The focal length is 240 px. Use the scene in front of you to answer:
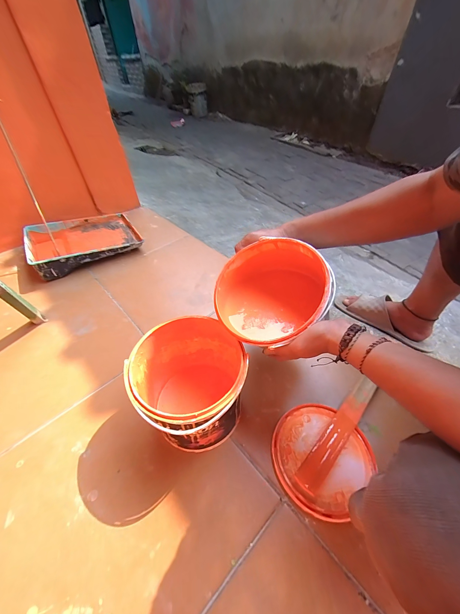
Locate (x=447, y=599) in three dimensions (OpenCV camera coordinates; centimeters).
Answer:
(13.7, 18.4, 15.0)

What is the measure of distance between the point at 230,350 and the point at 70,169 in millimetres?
1112

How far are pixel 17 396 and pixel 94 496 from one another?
29.6 cm

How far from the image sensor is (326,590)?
32.6 centimetres

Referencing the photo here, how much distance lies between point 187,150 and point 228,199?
1361mm

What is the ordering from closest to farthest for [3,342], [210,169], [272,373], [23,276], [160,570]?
1. [160,570]
2. [272,373]
3. [3,342]
4. [23,276]
5. [210,169]

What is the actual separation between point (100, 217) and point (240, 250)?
857 mm

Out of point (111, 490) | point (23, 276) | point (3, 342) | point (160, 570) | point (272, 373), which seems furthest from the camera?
point (23, 276)

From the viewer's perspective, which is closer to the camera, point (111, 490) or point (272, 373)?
point (111, 490)

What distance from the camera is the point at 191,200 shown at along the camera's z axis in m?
1.364

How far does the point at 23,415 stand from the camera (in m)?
0.505

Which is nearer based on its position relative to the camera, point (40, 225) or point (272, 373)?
point (272, 373)

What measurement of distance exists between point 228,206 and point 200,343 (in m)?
1.122

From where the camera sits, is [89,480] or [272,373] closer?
[89,480]

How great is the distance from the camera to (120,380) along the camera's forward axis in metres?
0.536

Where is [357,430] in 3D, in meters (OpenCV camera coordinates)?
(0.240, 0.232, 0.449)

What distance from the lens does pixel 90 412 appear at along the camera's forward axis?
49.8 cm

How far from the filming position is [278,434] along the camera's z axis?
453 millimetres

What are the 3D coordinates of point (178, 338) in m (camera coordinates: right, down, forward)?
(-0.100, 0.061, 0.466)

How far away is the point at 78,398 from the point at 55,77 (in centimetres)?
102.7

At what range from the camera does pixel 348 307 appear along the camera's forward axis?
2.229ft

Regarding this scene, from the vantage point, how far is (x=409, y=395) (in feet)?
0.769

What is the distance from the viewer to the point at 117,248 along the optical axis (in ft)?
2.750
